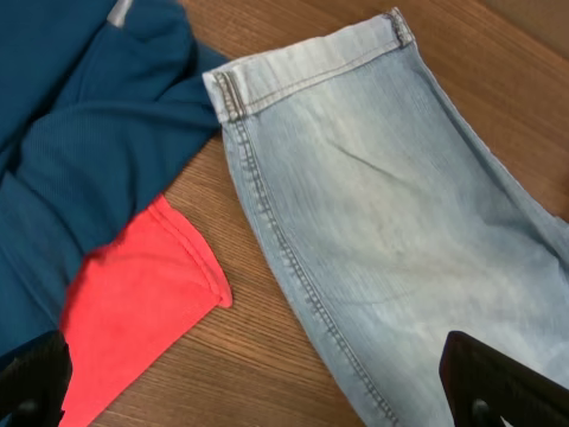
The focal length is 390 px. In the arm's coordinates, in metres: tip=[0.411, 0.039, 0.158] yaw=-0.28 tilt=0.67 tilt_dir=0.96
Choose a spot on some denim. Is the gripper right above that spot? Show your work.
Denim: pixel (417, 250)
Where the gripper would land: (193, 306)
Gap right in the image ≈ 0.178 m
Gap up in the image ≈ 0.043 m
Image right, in the arm's axes = (cos(yaw), sin(yaw)) = (cos(-0.28), sin(-0.28)) = (0.961, -0.276)
Image up, in the arm's axes = (-sin(yaw), cos(yaw)) = (0.276, 0.961)
Move = gap right × image right + gap up × image up = 0.178 × (0.961, -0.276) + 0.043 × (0.276, 0.961) = (0.183, -0.008) m
Target = tip + move = (0.411, 0.039) + (0.183, -0.008) = (0.594, 0.031) m
Distance to move = √(0.183² + (-0.008)²) = 0.183 m
Lined up (within 0.02 m)? 0.183 ≥ 0.02, so no
